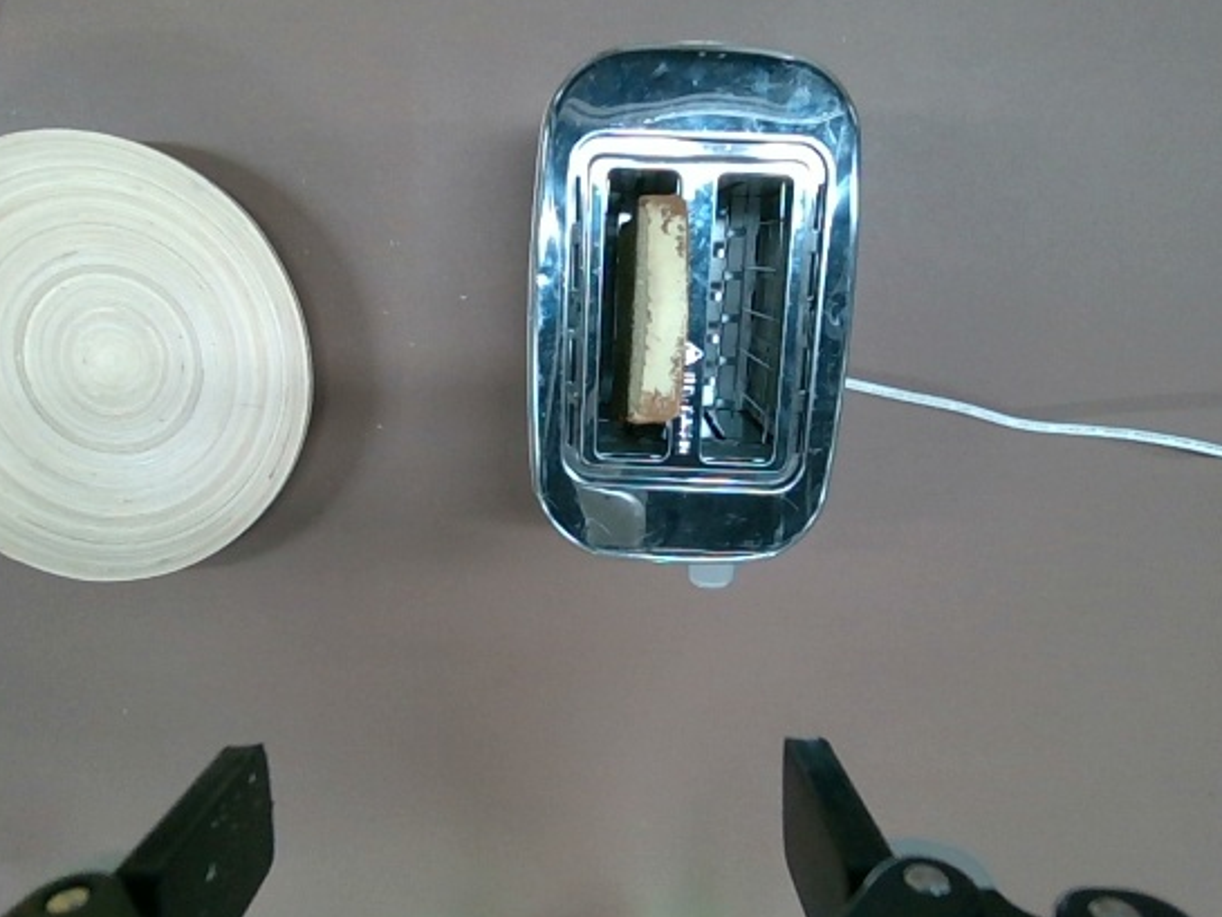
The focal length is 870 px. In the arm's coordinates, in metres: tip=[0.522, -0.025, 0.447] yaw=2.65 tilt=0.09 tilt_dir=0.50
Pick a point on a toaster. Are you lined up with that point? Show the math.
Toaster: pixel (698, 167)
Spot straight below the gripper: (587, 453)
Error right in the picture ≈ 0.053 m
Error up in the picture ≈ 0.136 m
Picture right, in the arm's axes = (cos(yaw), sin(yaw)) = (cos(2.65), sin(2.65)) = (-0.882, 0.472)
Picture up, in the arm's axes = (-sin(yaw), cos(yaw)) = (-0.472, -0.882)
Move = error right * picture right + error up * picture up = 0.053 * (-0.882, 0.472) + 0.136 * (-0.472, -0.882) = (-0.111, -0.095) m
New position = tip + move = (0.522, -0.025) + (-0.111, -0.095) = (0.411, -0.120) m
Length of the move = sqrt((-0.111)^2 + (-0.095)^2) = 0.146 m
Lined up (within 0.02 m)? 0.146 >= 0.02, so no
